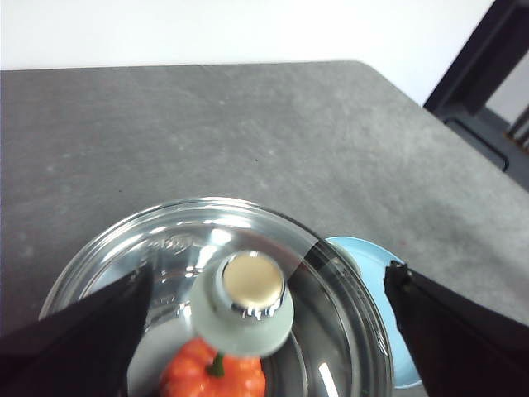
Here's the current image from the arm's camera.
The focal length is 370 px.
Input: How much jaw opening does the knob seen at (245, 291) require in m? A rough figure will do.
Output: 0.06
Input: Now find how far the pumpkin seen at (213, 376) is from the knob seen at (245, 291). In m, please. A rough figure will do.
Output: 0.10
